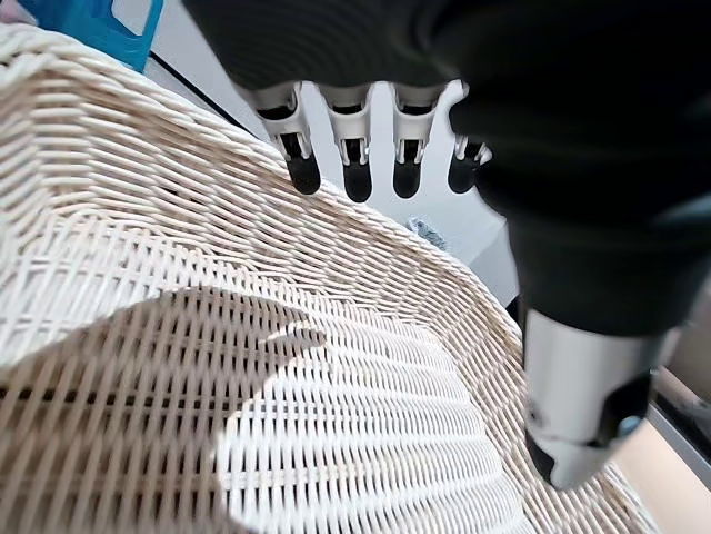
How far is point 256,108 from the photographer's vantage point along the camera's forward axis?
0.341 feet

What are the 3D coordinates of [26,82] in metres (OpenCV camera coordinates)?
(-0.116, -0.070, 0.118)

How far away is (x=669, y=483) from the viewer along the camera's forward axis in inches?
16.13

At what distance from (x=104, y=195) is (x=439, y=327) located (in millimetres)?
252

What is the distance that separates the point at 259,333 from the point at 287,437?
0.054 metres

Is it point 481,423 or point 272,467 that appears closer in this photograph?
point 272,467

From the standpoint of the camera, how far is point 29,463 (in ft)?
0.302

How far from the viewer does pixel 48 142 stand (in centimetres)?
13.0

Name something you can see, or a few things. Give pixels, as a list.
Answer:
- weave (278,389)

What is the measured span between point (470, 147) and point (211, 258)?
0.140 meters

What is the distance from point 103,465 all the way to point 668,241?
0.142 metres

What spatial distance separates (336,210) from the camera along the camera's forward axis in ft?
0.699

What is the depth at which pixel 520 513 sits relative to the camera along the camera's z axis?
21.9cm

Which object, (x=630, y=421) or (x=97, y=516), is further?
(x=97, y=516)

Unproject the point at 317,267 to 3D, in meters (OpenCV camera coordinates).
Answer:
(-0.031, -0.012, 0.230)

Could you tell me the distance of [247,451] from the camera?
0.134 meters

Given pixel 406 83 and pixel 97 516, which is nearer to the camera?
pixel 406 83

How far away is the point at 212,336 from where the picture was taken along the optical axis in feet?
0.520
